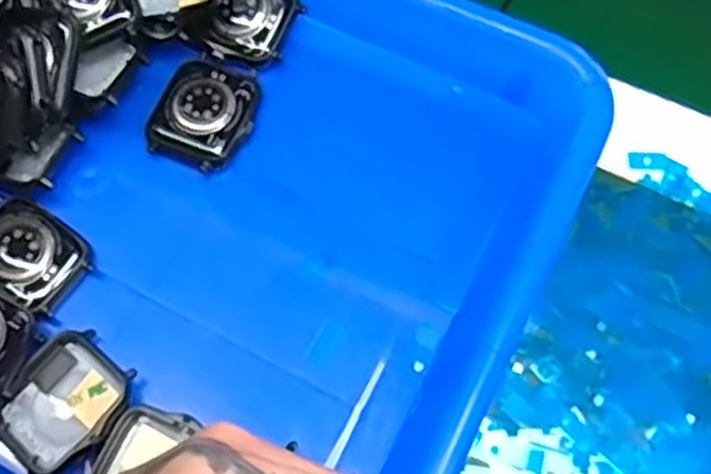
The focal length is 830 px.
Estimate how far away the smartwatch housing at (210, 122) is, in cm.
32.9
